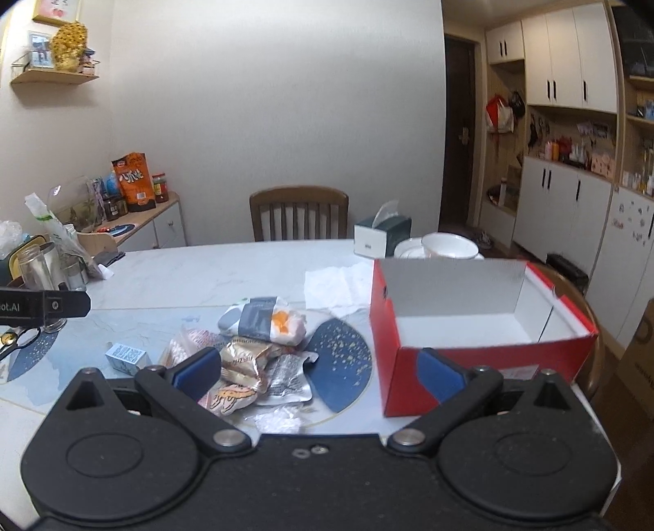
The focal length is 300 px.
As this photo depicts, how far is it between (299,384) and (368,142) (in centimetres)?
120.6

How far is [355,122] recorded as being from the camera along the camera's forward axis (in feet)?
4.032

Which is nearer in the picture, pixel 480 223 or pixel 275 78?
pixel 275 78

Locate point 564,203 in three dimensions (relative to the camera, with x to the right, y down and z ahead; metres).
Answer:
(1.779, -0.551, 1.644)

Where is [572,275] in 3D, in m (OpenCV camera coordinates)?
(1.675, -0.024, 1.512)

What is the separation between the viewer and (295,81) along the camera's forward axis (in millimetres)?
1121

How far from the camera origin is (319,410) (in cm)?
33.6

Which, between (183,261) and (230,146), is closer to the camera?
(183,261)

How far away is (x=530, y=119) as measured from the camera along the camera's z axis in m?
1.877

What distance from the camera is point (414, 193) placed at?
4.588ft

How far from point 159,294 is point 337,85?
1.125m

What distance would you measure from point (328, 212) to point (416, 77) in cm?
77.7

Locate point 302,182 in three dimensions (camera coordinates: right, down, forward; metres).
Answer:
(-0.085, -0.442, 1.344)

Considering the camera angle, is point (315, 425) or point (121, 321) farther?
point (121, 321)

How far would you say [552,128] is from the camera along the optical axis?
186.0 centimetres

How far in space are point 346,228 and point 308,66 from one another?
31.13 inches

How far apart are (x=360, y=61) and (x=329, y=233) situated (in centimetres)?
82.6

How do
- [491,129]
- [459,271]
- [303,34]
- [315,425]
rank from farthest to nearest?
[491,129], [303,34], [459,271], [315,425]

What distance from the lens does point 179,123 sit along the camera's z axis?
3.784ft

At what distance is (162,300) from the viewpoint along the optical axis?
560 mm

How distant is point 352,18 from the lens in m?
0.980

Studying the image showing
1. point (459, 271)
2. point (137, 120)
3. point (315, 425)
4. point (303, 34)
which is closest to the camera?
point (315, 425)

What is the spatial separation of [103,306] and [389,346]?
1.912 ft
